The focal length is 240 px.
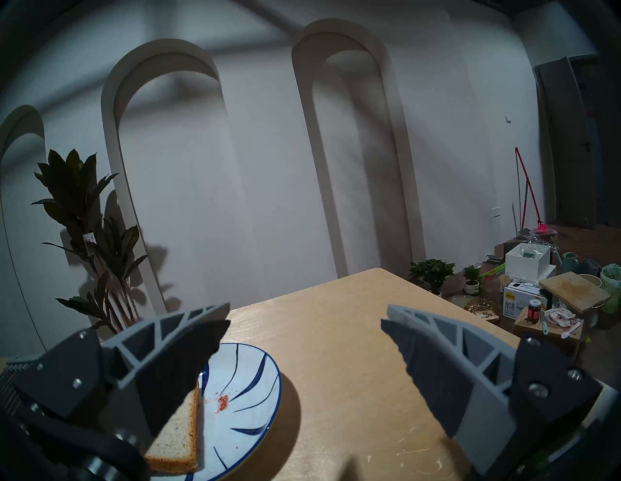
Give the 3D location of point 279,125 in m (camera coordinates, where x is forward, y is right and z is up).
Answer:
(1.514, -0.182, 0.757)

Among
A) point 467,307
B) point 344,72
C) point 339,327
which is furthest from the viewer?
point 344,72

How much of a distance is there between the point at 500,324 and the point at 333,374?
144.0cm

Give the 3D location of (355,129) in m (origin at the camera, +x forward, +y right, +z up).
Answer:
(1.838, 0.385, 0.889)

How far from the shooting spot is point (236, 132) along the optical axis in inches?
57.41

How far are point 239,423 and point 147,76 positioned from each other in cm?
210.2

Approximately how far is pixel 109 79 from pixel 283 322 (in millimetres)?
1917

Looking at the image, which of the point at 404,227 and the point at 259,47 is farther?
the point at 404,227

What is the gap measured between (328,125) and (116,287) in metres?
1.87

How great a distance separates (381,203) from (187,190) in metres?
1.51

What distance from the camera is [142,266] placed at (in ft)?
4.81

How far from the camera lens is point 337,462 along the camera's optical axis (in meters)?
0.17

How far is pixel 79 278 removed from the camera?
1326 millimetres

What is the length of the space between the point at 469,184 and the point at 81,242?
112.77 inches

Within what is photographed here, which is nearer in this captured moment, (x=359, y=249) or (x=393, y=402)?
(x=393, y=402)

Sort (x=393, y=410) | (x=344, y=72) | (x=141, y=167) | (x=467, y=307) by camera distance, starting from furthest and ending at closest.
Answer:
(x=344, y=72)
(x=141, y=167)
(x=467, y=307)
(x=393, y=410)

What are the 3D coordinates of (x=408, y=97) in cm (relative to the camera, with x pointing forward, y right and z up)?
(169.8, 78.8, 111.3)

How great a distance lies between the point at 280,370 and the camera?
0.29 metres

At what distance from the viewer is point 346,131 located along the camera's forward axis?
1.82 meters

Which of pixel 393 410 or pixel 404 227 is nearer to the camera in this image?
pixel 393 410

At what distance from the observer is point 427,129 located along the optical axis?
5.796 feet

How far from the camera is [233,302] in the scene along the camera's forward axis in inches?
70.42

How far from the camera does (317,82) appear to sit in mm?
1719
